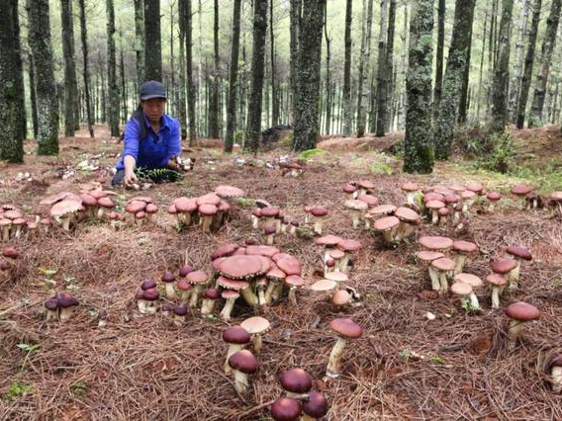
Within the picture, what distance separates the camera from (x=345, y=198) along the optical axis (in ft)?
21.9

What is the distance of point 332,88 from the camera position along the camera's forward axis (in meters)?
46.7

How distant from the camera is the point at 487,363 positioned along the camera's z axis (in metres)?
2.88

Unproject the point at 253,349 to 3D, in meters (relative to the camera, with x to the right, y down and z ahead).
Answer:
(-0.19, 0.98, 2.93)

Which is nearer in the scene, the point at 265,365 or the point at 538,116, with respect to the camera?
the point at 265,365

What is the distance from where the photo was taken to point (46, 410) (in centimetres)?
244

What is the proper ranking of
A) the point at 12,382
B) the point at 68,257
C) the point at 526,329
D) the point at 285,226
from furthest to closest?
the point at 285,226
the point at 68,257
the point at 526,329
the point at 12,382

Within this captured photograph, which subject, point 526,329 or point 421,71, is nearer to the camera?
point 526,329

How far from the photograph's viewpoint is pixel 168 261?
4350mm

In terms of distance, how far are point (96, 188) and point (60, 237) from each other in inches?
60.1

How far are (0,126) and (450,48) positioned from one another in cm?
1210

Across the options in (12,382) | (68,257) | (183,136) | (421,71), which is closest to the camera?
(12,382)

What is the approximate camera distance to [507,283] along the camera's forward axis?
361cm

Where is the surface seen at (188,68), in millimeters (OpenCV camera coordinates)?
(-4066, -6234, 18166)

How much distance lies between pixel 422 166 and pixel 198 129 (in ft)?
133

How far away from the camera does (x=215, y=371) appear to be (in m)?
2.79

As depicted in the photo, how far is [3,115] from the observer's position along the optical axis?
404 inches

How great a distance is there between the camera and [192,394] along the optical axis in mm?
2598

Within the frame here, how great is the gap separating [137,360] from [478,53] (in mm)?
40923

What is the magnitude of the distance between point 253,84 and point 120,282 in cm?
1060

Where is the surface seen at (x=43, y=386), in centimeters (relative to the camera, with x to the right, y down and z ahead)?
(-151, 112, 260)

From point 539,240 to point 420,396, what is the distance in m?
3.22
